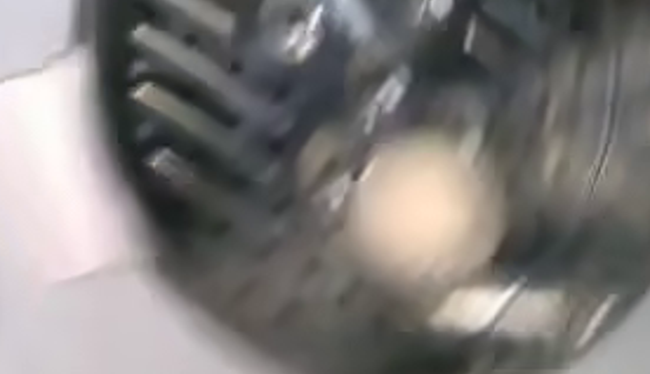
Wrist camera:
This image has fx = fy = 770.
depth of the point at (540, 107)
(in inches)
16.1 inches
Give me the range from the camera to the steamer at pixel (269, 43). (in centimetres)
36.1 centimetres
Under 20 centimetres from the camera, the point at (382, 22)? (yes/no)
No
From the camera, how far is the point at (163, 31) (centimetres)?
33.8 centimetres
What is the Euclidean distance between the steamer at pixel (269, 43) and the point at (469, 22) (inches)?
4.1 inches
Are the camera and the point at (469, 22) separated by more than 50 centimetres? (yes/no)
No
